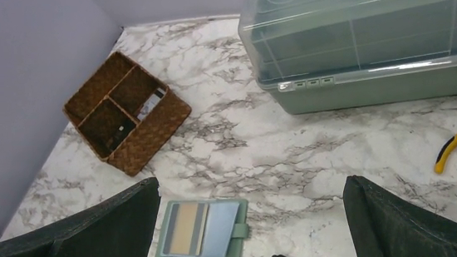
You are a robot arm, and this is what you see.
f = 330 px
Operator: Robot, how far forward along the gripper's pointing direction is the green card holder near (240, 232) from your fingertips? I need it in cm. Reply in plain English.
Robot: The green card holder near (240, 232): 14.0 centimeters.
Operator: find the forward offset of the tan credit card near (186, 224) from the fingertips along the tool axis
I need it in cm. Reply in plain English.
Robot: 16.8 centimeters in the pointing direction.
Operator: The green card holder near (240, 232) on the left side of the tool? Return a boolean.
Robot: True
